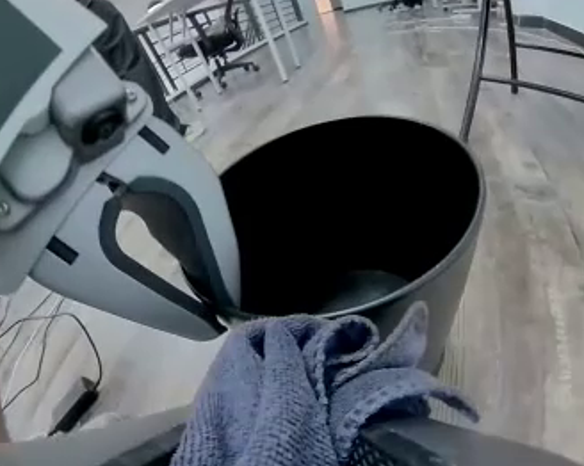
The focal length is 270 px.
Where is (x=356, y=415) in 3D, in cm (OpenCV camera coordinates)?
(1.9, 5.1, 6.5)

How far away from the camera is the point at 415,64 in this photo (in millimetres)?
1203

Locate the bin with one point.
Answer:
(421, 226)

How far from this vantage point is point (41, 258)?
0.081m

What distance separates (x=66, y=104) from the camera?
68mm

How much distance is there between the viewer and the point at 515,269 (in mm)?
343

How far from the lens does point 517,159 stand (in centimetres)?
51.1

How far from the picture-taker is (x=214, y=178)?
0.455 feet

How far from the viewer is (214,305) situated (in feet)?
0.459

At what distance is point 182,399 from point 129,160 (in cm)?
39.8

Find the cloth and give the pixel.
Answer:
(271, 441)

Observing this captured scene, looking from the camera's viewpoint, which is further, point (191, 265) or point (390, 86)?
point (390, 86)

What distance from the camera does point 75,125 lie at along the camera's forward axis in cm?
7.1

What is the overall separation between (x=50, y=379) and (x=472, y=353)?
882mm

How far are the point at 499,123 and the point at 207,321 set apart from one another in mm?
866

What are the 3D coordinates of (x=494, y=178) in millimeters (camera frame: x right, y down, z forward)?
(418, -122, 492)

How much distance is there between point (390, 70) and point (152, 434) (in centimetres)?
156.5

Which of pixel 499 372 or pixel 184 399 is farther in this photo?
pixel 184 399

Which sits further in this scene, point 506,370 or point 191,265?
point 506,370
